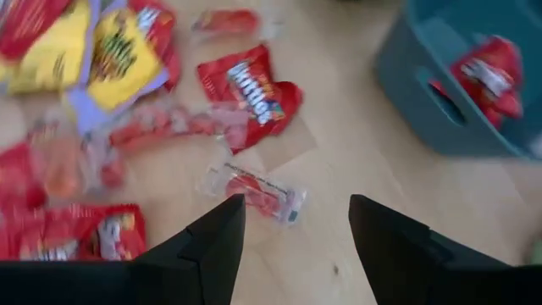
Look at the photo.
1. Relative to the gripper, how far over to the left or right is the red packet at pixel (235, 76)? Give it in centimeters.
3.9 centimeters to the left
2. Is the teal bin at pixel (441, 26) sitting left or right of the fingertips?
Right
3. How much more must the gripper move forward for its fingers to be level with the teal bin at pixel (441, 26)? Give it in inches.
Around 7.5 inches
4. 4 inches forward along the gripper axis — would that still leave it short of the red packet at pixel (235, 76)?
Yep
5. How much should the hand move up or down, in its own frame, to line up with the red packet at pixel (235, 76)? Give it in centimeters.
3.7 centimeters up
